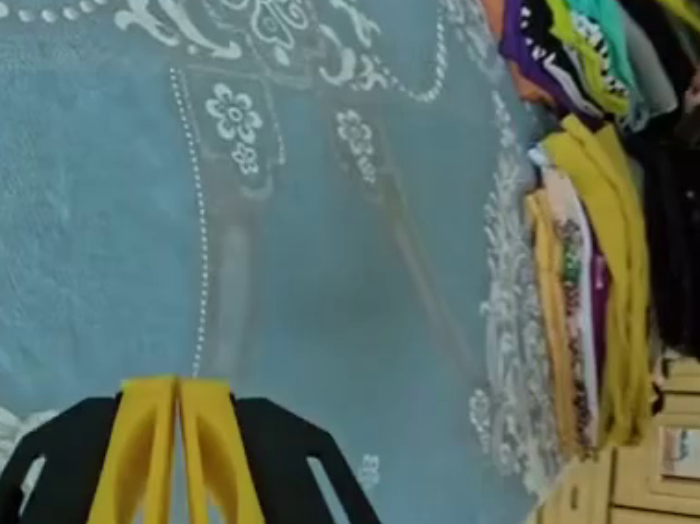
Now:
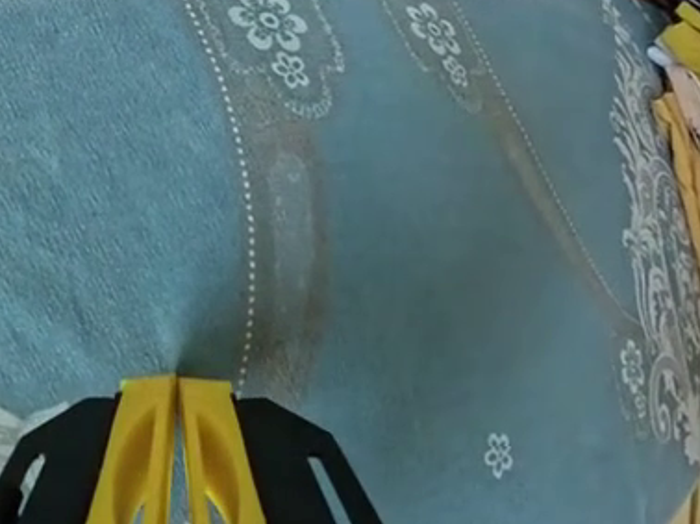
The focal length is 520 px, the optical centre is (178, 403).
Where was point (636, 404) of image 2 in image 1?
[481, 441]
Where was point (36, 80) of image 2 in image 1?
[56, 138]
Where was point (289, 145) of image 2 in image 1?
[238, 220]
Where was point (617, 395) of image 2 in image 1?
[466, 433]
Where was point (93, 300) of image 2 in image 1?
[86, 328]
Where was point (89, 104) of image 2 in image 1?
[96, 167]
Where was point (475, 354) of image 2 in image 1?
[355, 394]
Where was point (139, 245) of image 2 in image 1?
[123, 288]
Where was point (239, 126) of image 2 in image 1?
[203, 201]
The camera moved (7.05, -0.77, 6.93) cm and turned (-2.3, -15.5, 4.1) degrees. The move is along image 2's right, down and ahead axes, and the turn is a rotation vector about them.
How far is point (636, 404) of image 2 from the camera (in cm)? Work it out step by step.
Same point in image 1: (481, 441)
Lens distortion: too large to triangulate
Depth by eye: about 44.2 cm
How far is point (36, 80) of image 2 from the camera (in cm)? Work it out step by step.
Same point in image 1: (56, 138)
Lens distortion: too large to triangulate
Depth by eye: about 24.7 cm
